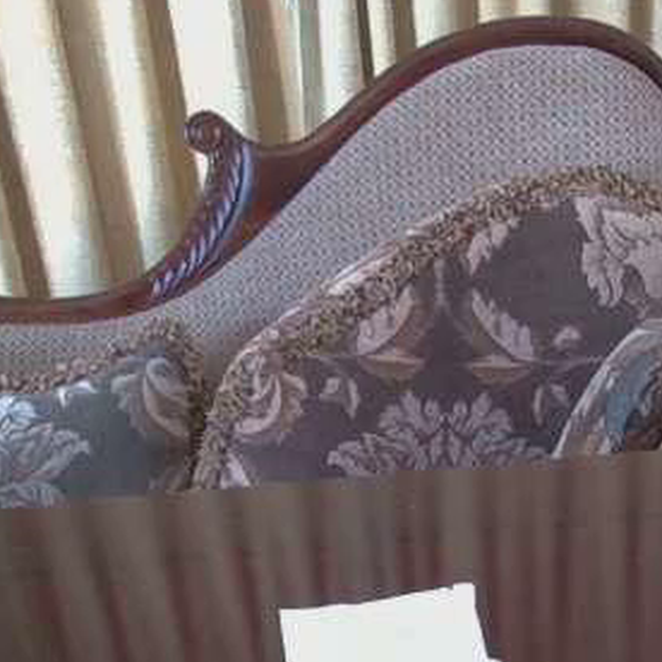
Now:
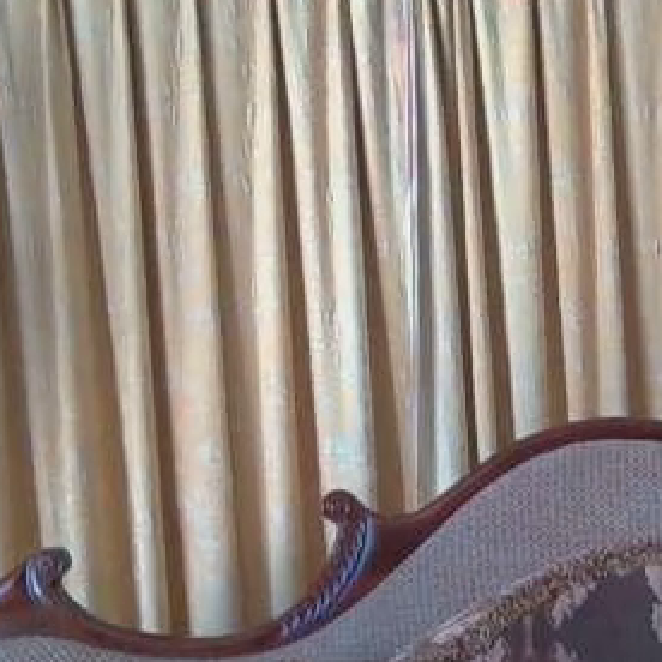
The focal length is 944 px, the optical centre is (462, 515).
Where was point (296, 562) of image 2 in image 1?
[165, 207]
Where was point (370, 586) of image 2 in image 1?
[253, 231]
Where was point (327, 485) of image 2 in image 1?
[191, 107]
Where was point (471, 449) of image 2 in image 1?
[365, 61]
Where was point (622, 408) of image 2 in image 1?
[545, 9]
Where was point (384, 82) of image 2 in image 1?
out of view
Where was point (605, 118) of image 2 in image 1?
out of view
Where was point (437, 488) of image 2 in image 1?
[327, 109]
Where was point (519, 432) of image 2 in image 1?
[422, 39]
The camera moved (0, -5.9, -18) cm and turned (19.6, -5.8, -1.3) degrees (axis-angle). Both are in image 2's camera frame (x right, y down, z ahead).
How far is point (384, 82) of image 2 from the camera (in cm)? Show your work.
Same point in image 1: out of view, so can't triangulate
Estimated depth ≈ 224.6 cm
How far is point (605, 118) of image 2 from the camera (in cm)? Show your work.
Same point in image 1: out of view, so can't triangulate
Estimated depth ≈ 230.5 cm
